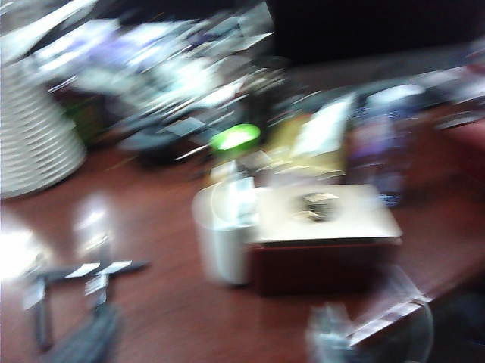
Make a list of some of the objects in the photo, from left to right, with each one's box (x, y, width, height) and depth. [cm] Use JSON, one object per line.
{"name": "white ribbed basket", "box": [0, 63, 86, 136], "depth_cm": 54.8}
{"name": "white cup", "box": [192, 182, 64, 102], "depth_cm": 36.9}
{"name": "green bottle cap", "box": [209, 124, 52, 34], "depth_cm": 54.7}
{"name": "black monitor", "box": [269, 0, 216, 64], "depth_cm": 65.4}
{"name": "small metallic object", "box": [302, 193, 37, 29], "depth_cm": 38.7}
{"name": "clear plastic object", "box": [346, 107, 65, 99], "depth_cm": 48.0}

